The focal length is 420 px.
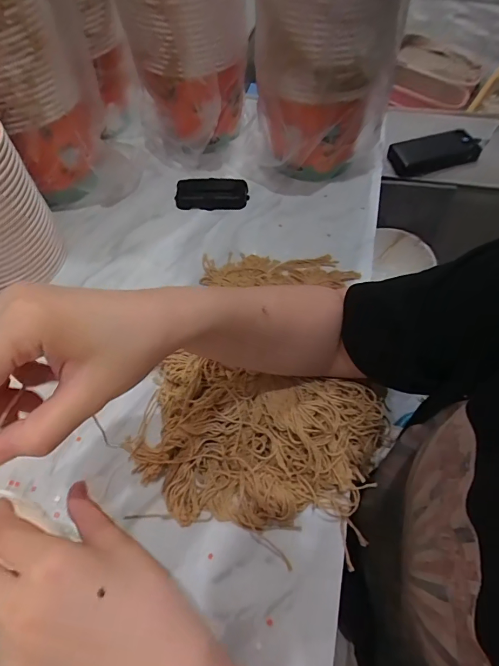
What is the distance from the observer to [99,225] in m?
0.624

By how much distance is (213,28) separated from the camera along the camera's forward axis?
0.537m

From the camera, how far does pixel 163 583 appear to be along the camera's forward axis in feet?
0.790

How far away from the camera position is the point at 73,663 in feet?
0.693

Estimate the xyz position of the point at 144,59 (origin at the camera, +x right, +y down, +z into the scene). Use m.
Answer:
(-0.146, -0.380, 0.583)

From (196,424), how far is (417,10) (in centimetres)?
150.2

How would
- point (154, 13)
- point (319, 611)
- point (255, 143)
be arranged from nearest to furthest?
point (319, 611), point (154, 13), point (255, 143)

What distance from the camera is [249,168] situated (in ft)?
2.235

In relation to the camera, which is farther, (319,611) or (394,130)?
(394,130)

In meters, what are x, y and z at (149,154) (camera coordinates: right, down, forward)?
(-0.168, -0.301, 0.708)

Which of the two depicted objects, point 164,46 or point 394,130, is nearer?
point 164,46

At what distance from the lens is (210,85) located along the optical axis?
1.832 feet

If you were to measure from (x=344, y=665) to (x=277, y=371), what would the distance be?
34.3cm

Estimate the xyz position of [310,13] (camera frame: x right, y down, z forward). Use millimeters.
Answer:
(67, -351, 462)

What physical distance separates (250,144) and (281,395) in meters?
0.400

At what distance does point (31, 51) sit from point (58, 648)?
0.570 meters

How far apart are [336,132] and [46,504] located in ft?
1.860

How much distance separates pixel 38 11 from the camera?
1.500 ft

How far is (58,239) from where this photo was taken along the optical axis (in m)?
0.577

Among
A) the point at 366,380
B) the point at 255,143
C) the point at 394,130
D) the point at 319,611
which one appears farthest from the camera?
the point at 394,130

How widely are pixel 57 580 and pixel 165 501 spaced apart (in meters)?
0.197

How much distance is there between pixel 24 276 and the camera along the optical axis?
54.2cm
